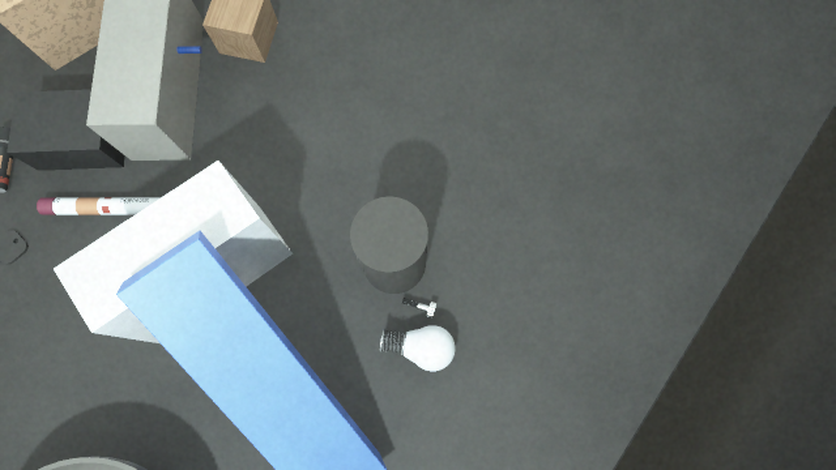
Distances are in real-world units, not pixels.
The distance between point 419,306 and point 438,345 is 4.0 cm.
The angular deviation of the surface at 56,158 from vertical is 0°.
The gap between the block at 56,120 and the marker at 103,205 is 2.6 cm.
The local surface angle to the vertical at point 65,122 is 90°.
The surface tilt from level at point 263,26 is 90°.
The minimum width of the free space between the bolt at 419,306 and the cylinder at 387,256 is 0.4 cm.
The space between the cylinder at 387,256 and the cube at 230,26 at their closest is 17.9 cm.
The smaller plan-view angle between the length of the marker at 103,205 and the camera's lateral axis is 0°.
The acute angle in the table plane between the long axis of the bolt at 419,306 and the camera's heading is 72°.
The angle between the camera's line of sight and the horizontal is 75°.
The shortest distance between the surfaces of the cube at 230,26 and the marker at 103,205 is 13.0 cm.
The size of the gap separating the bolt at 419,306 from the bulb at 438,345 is 0.8 cm.
